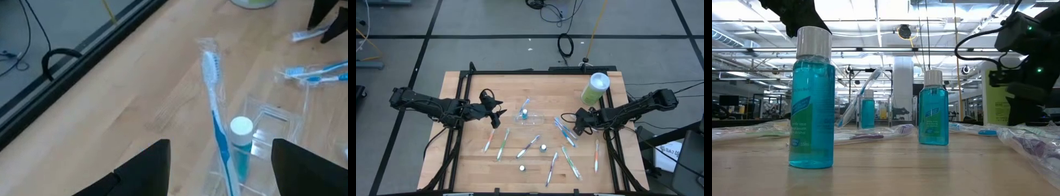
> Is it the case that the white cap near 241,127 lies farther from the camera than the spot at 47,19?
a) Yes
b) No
b
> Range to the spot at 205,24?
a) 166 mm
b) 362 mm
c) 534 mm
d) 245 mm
c
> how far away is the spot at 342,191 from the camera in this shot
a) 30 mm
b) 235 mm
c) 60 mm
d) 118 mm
c
